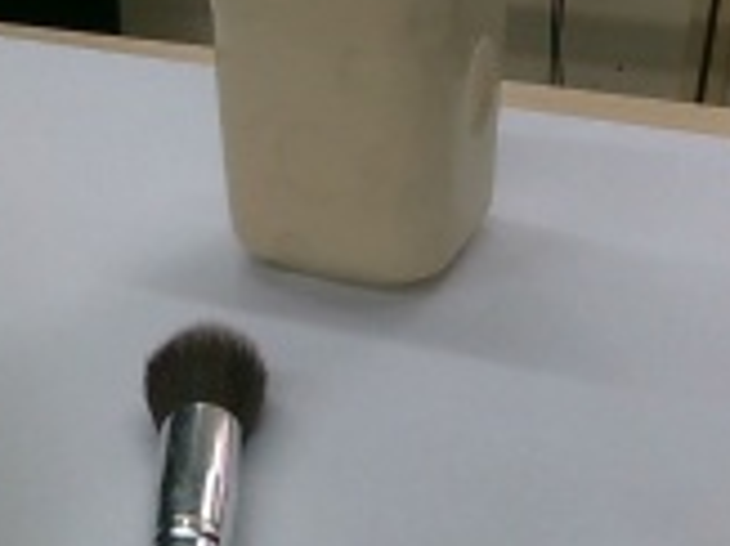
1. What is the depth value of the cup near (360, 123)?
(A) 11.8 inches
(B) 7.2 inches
(A)
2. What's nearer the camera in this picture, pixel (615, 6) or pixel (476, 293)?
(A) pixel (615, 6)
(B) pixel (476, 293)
(B)
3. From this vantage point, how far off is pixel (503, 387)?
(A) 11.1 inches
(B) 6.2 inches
(A)
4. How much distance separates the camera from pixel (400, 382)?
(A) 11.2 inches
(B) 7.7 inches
(A)
